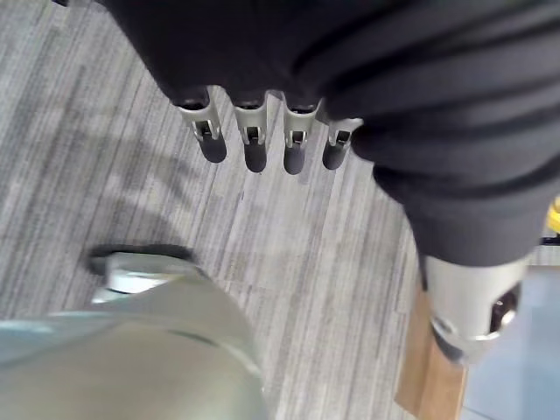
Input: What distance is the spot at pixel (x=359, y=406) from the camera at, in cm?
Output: I'd say 77.4 centimeters.
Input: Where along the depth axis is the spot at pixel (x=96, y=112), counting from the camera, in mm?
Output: About 509 millimeters.
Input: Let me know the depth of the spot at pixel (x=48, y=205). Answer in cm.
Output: It's 48.4 centimeters away.
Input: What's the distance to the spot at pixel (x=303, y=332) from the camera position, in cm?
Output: 69.7 centimeters.
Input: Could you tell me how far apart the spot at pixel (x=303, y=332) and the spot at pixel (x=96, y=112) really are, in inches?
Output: I get 25.7 inches.
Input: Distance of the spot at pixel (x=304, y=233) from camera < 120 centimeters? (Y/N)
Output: Y
